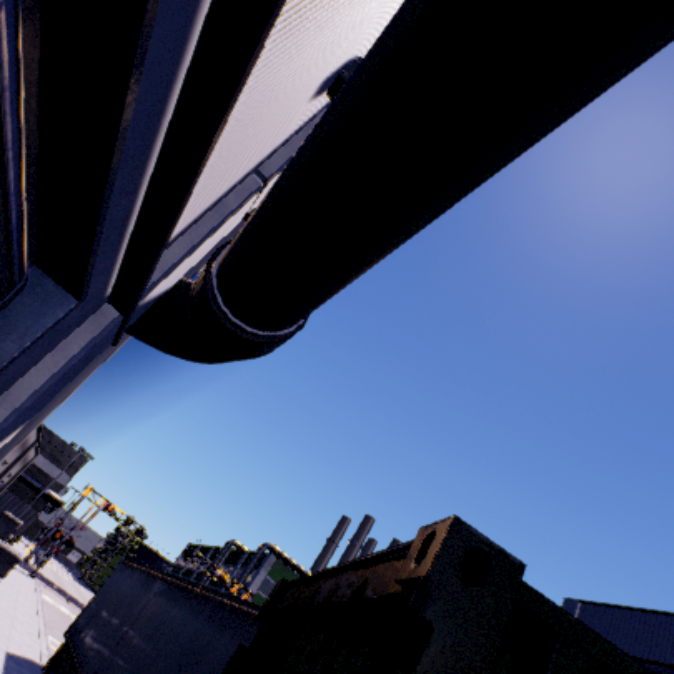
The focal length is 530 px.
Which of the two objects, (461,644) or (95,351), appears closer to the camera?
(461,644)

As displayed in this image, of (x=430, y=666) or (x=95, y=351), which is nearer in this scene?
(x=430, y=666)

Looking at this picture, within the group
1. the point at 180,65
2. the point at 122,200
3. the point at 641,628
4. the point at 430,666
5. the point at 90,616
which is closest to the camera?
the point at 430,666

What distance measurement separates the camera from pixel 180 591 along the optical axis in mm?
11251

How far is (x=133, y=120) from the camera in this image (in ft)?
8.58

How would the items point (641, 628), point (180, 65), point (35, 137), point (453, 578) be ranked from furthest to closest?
point (641, 628) → point (35, 137) → point (180, 65) → point (453, 578)

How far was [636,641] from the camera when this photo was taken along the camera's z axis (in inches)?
974

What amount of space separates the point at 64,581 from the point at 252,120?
8554 centimetres

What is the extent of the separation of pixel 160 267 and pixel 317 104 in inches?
113

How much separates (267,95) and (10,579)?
3787cm

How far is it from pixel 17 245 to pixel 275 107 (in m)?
2.58

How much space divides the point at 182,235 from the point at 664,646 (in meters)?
28.7

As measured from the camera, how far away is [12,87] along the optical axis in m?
2.23

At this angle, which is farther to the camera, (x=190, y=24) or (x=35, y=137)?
(x=35, y=137)

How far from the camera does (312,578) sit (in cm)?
221

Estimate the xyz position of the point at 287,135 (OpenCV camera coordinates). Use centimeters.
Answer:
(-62, -249, 670)

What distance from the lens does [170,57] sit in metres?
2.42

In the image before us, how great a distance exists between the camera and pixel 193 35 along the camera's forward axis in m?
2.45

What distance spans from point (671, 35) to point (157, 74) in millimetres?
2197

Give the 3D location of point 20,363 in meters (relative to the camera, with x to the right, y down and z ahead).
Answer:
(-2.60, 0.23, 4.44)

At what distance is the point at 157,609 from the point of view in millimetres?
11594

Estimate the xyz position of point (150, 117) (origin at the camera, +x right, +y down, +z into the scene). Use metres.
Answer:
(-0.94, -1.11, 2.75)

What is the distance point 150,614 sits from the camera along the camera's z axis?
38.4 ft
